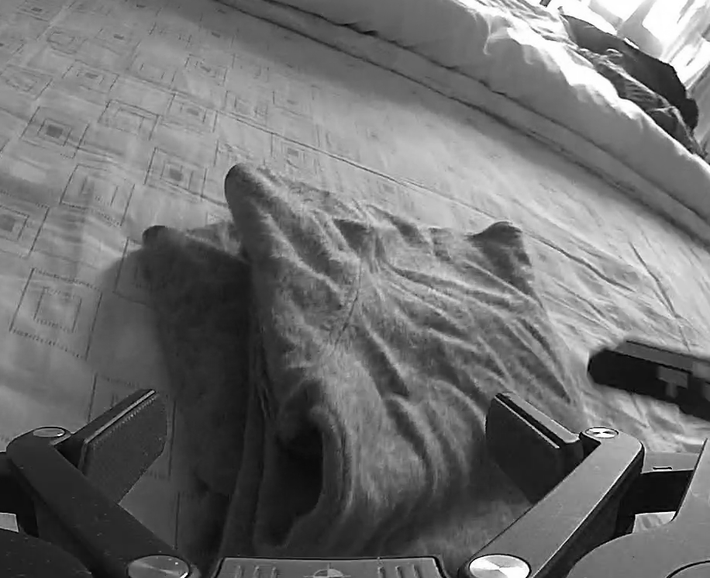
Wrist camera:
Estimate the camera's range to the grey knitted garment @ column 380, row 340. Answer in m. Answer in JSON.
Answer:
{"estimate_m": 0.236}
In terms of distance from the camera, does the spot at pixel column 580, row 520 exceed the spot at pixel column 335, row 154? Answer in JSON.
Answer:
{"estimate": false}
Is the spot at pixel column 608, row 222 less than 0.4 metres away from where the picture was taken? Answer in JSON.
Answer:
{"estimate": false}
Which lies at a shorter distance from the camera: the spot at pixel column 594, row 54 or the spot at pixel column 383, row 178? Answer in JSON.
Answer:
{"estimate": "spot at pixel column 383, row 178"}
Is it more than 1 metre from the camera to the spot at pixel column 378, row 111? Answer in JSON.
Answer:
{"estimate": false}
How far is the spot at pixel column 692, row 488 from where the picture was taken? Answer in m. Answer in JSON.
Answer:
{"estimate_m": 0.075}
